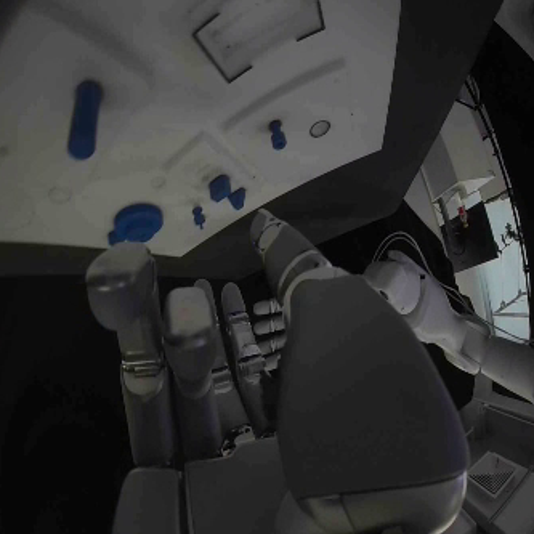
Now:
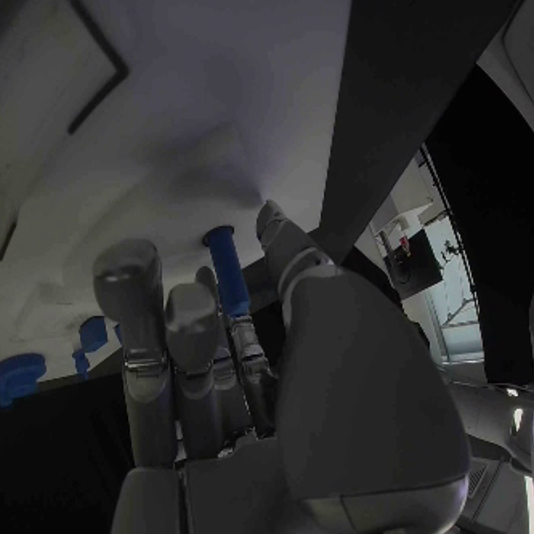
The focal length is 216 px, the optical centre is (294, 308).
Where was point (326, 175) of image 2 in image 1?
[388, 103]
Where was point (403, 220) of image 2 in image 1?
[462, 189]
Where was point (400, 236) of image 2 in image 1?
[458, 205]
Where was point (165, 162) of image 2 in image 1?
[310, 71]
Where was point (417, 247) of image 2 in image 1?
[475, 219]
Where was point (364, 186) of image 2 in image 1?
[416, 120]
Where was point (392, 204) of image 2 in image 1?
[451, 170]
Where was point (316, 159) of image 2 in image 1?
[382, 89]
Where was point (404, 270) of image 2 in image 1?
[460, 241]
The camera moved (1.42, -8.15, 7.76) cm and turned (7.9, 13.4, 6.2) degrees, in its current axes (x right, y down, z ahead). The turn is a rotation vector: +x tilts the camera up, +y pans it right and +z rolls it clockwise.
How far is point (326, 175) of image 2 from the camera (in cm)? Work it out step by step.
Match in image 1: (388, 103)
Lens distortion: too large to triangulate
Depth by eye ≈ 14.4 cm
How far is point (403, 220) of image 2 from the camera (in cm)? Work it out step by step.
Match in image 1: (462, 189)
Lens distortion: too large to triangulate
Depth by eye ≈ 140.4 cm
